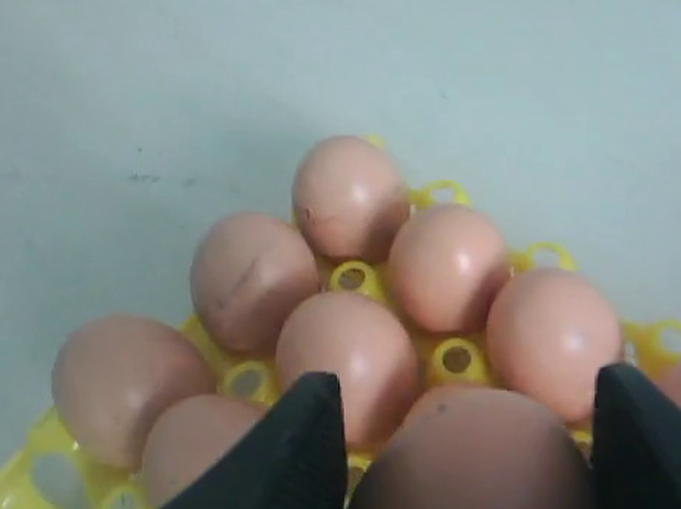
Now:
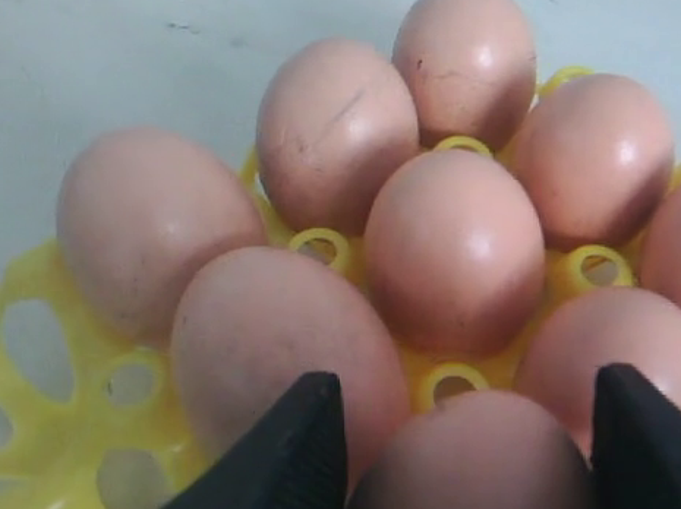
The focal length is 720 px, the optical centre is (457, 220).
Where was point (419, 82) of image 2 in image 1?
[311, 227]
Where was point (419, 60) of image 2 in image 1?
[308, 211]
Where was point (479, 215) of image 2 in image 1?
[352, 343]
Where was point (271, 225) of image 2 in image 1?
[215, 357]
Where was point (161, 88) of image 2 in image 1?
[132, 235]
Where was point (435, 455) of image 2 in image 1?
moved
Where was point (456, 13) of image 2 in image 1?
[332, 169]
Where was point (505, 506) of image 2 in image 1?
moved
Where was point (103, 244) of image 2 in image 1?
[88, 411]
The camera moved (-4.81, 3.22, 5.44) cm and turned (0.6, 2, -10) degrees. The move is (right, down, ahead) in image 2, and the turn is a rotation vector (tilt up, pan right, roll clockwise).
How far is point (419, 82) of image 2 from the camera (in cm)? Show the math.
Match in image 1: (311, 227)
Lens distortion: small
With the camera's turn undone = (311, 227) rotated by (-0.6, -2, 10) degrees = (285, 207)
Shift in x = 285 - 419 = -134 px
Pixels from centre = 285 - 457 = -172 px
Depth = (focal length * move right - pixels from centre * move ahead) / shift = (720 * (-4.81) - (-172) * 5.44) / (-134) = (-3463.2 - (-935.68)) / (-134) = -2527.52 / (-134) = 18.9 cm
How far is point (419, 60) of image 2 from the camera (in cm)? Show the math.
Match in image 1: (308, 211)
Lens distortion: small
With the camera's turn undone = (308, 211) rotated by (-0.6, -2, 10) degrees = (285, 190)
Shift in x = 285 - 419 = -134 px
Pixels from centre = 285 - 457 = -172 px
Depth = (focal length * move right - pixels from centre * move ahead) / shift = (720 * (-4.81) - (-172) * 5.44) / (-134) = (-3463.2 - (-935.68)) / (-134) = -2527.52 / (-134) = 18.9 cm
